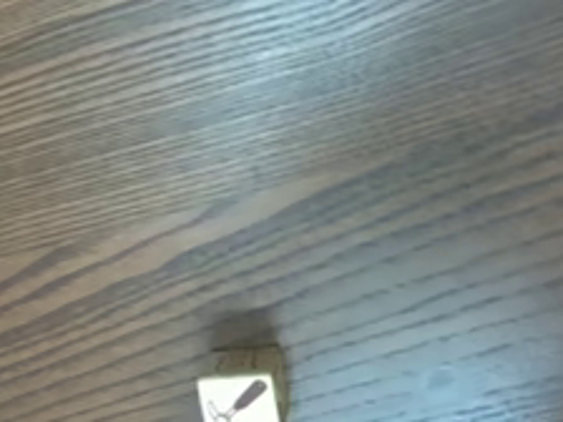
Can you tell how far point (212, 141) is from the camera in cm? Answer: 34 cm
Report the depth value at point (255, 194). Measure in cm. Answer: 34 cm
From this vantage point, how far off is point (224, 1) in cm? Answer: 32 cm
